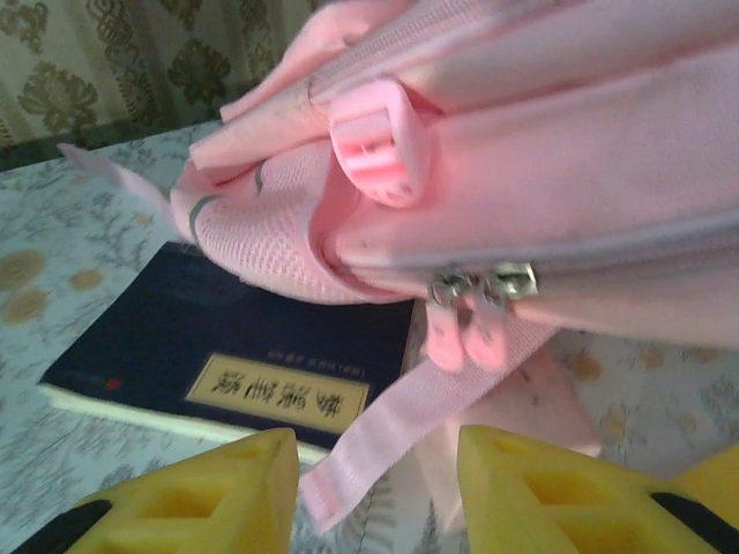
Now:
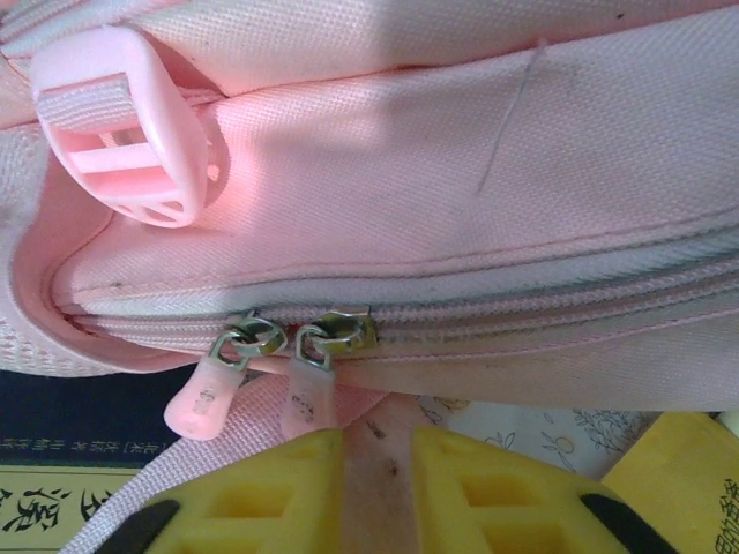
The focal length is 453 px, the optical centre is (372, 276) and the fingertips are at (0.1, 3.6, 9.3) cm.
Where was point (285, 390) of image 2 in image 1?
[471, 322]
